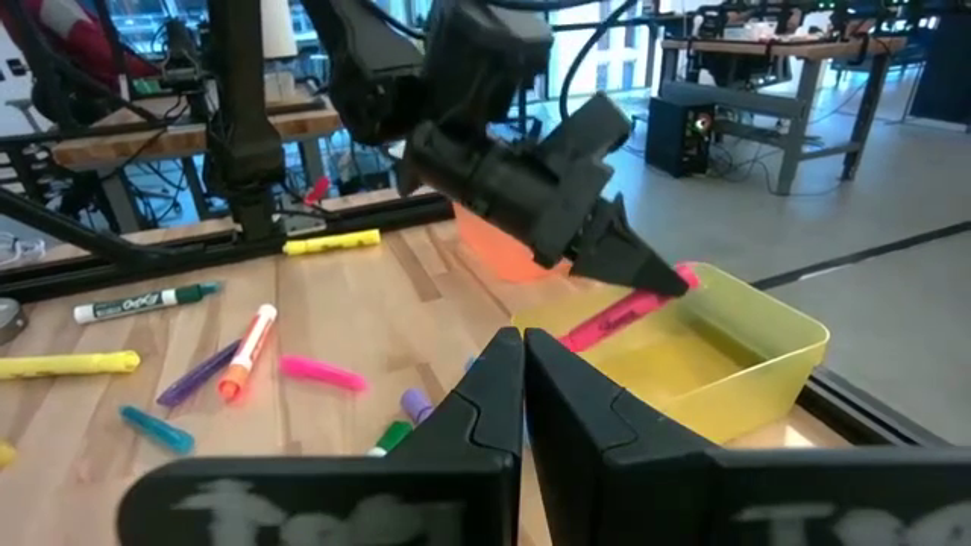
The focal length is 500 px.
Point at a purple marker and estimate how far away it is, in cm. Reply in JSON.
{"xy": [190, 381], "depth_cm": 40.3}
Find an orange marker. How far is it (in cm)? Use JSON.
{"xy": [234, 379], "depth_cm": 39.2}
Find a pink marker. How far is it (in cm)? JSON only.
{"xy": [298, 366], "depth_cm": 41.4}
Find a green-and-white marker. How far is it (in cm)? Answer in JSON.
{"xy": [96, 311], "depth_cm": 50.4}
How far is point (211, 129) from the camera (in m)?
0.561
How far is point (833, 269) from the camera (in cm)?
214.3
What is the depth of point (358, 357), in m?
0.433
